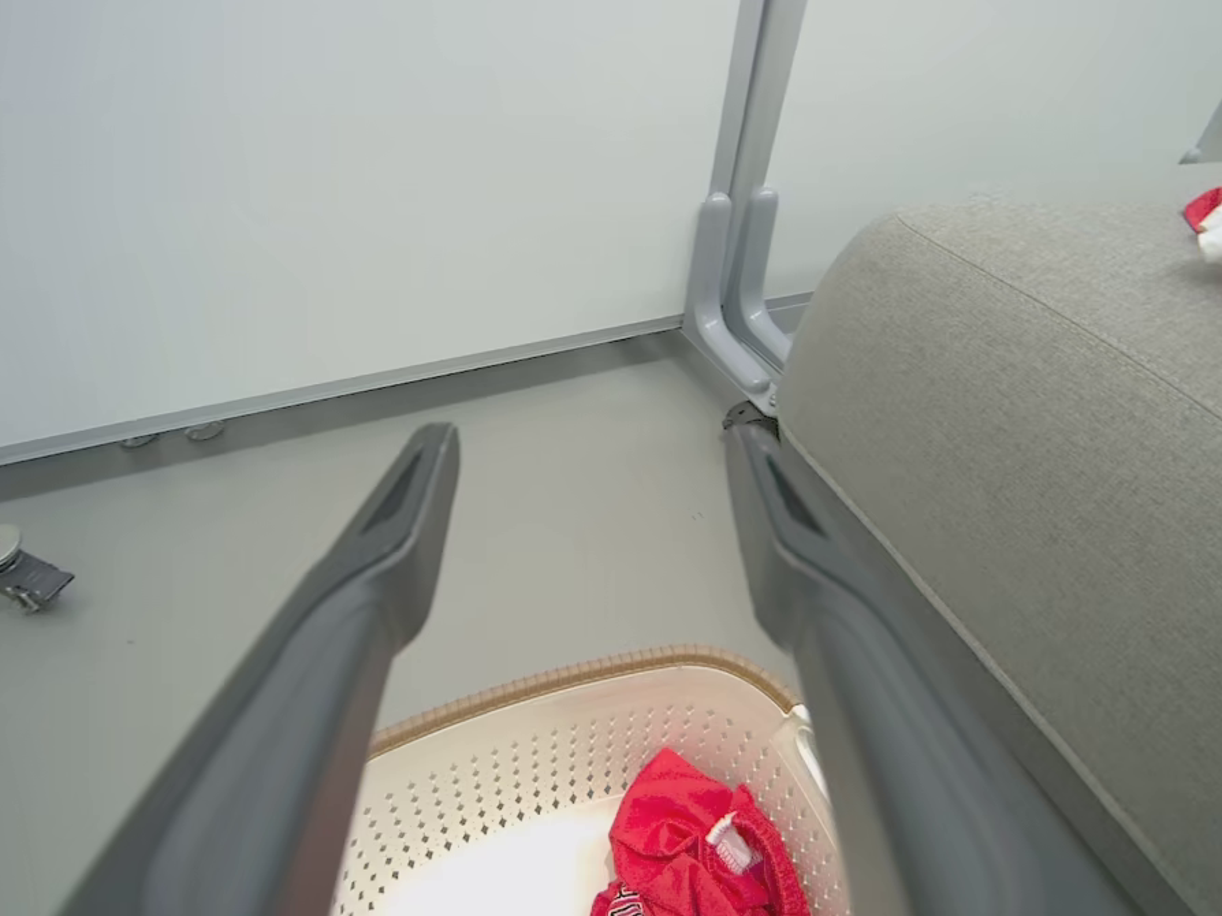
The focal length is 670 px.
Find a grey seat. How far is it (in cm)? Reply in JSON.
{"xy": [1136, 457], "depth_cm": 34.8}
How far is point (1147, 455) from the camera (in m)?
0.344
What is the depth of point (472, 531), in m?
0.658
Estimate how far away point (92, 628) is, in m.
0.556
